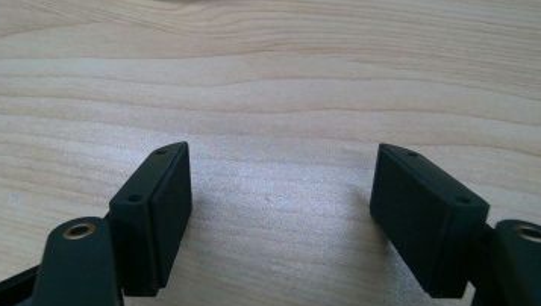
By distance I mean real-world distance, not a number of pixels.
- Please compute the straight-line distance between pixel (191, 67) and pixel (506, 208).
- 12.7 centimeters.
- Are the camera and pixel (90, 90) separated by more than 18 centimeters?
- No.
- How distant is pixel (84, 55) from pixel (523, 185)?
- 17.8 centimeters.
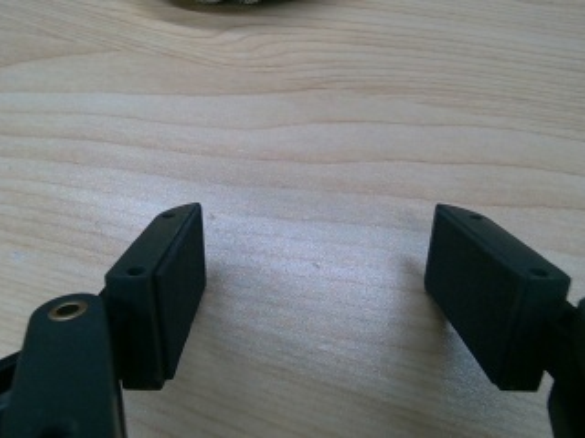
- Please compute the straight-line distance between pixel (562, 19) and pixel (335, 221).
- 13.7 centimeters.
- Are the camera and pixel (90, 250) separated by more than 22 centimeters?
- No.
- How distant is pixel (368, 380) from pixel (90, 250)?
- 8.4 centimeters.
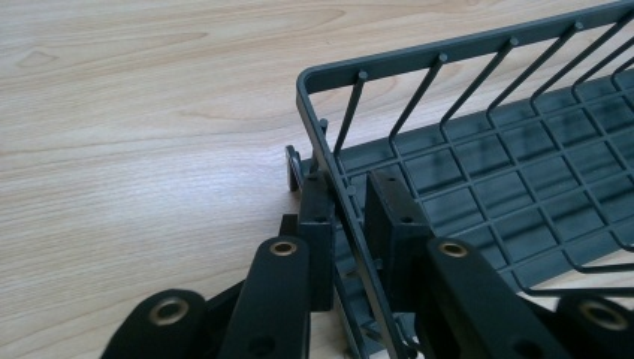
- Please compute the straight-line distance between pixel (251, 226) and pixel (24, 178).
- 12.6 centimeters.
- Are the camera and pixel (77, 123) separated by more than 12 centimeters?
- Yes.
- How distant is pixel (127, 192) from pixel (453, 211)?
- 18.3 centimeters.
